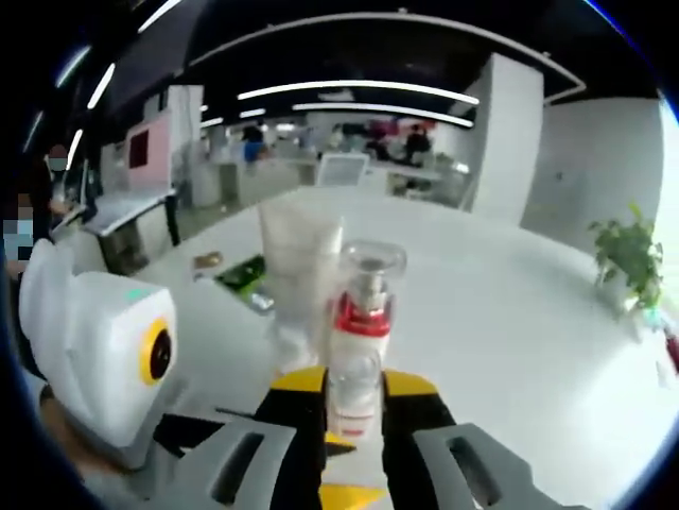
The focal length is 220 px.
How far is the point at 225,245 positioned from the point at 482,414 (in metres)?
0.580

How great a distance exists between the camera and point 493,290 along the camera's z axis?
40.3cm

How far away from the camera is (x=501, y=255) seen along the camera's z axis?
1.853ft

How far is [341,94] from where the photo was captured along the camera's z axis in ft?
10.820

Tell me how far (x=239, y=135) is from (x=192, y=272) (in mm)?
4010

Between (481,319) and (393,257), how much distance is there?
0.940 feet

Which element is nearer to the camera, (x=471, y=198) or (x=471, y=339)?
(x=471, y=339)

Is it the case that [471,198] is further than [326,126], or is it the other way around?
[326,126]

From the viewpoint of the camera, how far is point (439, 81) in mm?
2835

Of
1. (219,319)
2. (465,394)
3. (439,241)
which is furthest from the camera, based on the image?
(439,241)

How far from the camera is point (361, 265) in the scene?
130 millimetres

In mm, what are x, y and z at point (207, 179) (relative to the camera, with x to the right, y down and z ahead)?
(-2356, -1403, 2869)

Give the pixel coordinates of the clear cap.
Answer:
(352,395)

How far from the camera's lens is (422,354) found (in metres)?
0.266

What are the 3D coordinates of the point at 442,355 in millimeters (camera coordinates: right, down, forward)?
(117, 117, 265)

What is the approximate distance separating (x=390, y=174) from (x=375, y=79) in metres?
2.483

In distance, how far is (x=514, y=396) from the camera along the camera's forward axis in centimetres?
19.7

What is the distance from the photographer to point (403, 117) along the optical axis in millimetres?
3402
